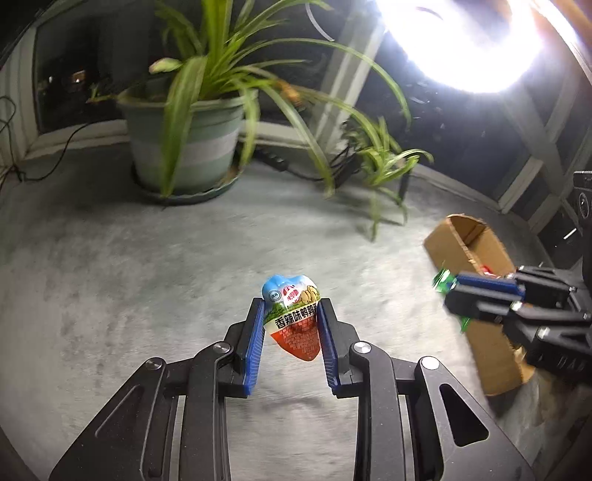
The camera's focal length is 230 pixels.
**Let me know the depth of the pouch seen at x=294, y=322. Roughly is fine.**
112 mm.

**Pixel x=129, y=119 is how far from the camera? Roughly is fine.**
151 mm.

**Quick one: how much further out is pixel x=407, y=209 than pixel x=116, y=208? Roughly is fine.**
160 mm.

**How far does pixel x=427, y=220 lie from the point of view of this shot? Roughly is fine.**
360 mm.

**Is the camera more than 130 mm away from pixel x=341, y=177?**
Yes.

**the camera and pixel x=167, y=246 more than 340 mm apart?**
No.

